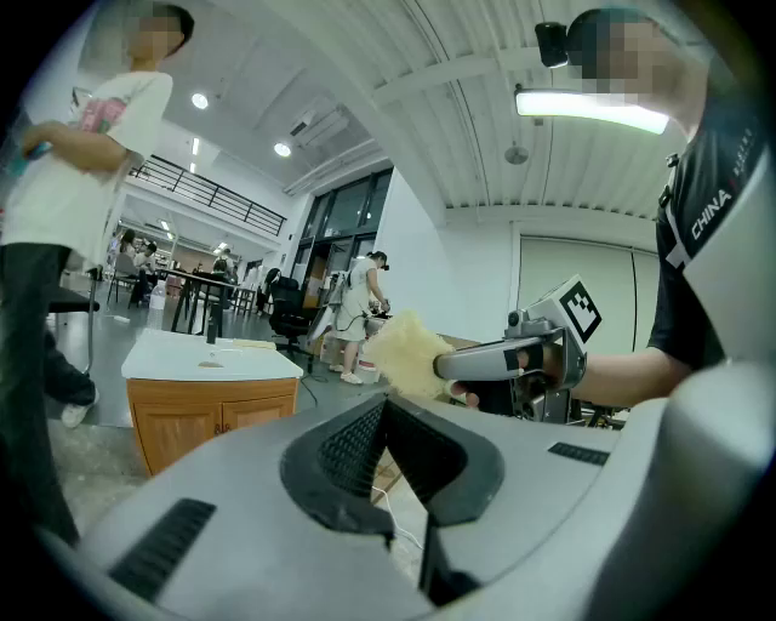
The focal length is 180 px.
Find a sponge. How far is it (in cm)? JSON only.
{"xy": [405, 348], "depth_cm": 17.8}
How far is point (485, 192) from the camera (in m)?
2.010
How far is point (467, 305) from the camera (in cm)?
233.2
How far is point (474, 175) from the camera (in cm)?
180.6
